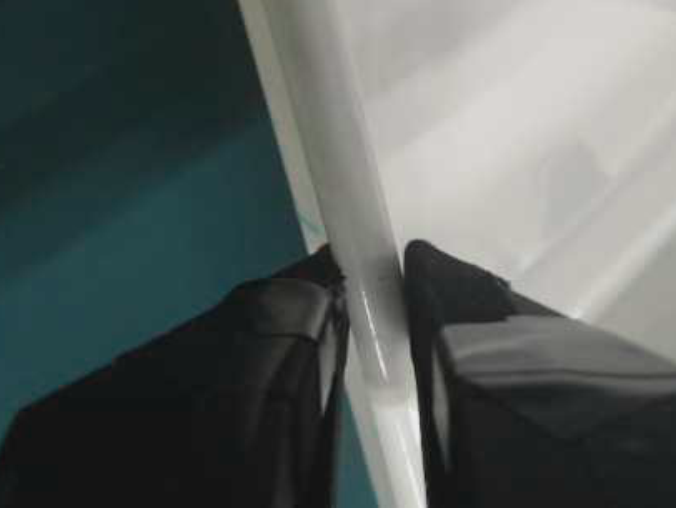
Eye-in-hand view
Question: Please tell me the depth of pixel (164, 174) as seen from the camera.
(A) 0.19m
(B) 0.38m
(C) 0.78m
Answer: (A) 0.19m

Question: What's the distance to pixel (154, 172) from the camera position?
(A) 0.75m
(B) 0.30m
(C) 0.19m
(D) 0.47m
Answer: (C) 0.19m

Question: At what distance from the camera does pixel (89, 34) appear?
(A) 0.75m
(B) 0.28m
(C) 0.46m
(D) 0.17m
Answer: (D) 0.17m

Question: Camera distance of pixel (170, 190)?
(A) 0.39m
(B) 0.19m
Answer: (B) 0.19m

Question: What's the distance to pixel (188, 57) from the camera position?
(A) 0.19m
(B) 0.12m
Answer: (A) 0.19m

